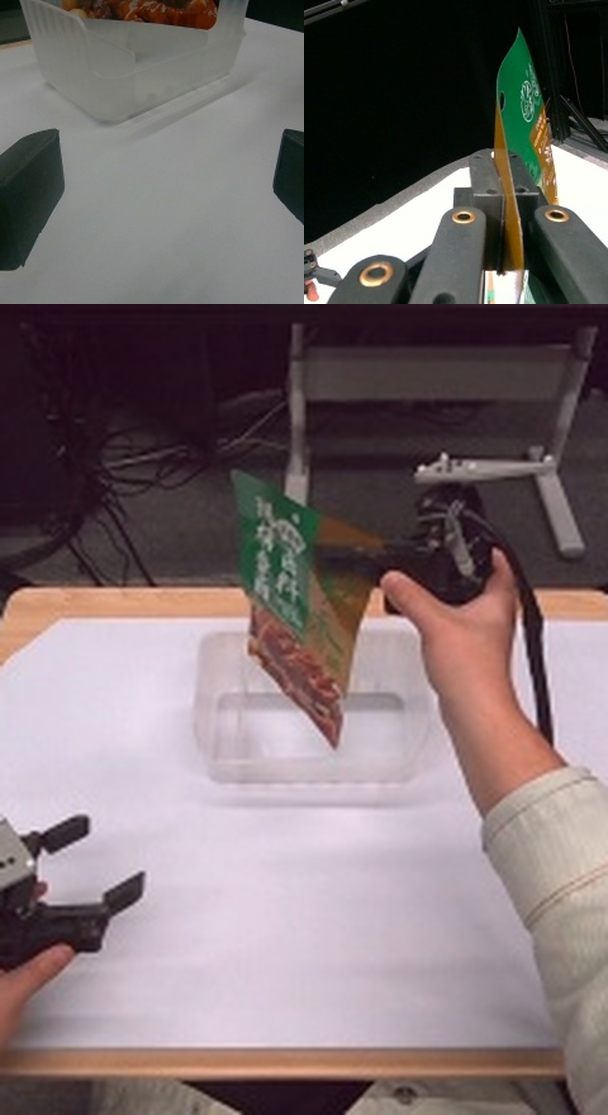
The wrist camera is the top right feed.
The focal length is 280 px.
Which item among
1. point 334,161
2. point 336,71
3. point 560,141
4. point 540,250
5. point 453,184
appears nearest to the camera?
point 540,250

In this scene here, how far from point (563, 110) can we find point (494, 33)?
0.58 metres

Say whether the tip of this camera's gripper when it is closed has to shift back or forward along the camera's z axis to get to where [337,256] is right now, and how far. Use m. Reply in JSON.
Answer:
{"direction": "forward", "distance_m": 0.373}

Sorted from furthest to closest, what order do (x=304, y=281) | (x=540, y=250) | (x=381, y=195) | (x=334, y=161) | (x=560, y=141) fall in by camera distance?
(x=560, y=141) > (x=381, y=195) > (x=334, y=161) > (x=304, y=281) > (x=540, y=250)

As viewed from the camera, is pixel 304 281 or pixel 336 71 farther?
pixel 336 71

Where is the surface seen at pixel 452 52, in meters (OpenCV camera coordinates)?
(-0.012, -0.437, 1.211)

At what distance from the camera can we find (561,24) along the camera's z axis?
1.37 meters

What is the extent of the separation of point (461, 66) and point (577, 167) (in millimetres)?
899

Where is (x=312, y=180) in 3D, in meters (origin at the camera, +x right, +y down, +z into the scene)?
(-0.599, 0.119, 1.178)

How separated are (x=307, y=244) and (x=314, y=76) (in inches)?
30.23

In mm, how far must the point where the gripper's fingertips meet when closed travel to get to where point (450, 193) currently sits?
422

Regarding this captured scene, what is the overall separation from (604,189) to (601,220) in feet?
0.23

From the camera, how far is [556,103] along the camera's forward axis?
145.0 cm

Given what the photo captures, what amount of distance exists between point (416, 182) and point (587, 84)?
1127 millimetres

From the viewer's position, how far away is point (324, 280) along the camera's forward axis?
33.3 cm

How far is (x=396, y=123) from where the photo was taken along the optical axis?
1.24 meters

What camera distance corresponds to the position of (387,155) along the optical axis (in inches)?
50.41

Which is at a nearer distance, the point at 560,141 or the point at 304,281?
the point at 304,281

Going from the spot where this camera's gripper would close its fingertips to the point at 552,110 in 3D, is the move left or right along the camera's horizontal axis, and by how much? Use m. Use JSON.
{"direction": "right", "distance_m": 0.522}

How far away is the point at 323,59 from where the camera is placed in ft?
3.33

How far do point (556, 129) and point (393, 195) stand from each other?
3.209 feet

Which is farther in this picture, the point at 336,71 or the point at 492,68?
the point at 492,68

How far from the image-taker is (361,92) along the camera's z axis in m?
1.12

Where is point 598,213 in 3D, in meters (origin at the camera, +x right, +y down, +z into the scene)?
(0.209, 0.090, 0.392)

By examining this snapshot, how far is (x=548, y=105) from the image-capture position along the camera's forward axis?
148.5 cm

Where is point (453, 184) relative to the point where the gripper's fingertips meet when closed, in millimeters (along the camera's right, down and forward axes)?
(-17, 57, 432)

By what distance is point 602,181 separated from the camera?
44.2 cm
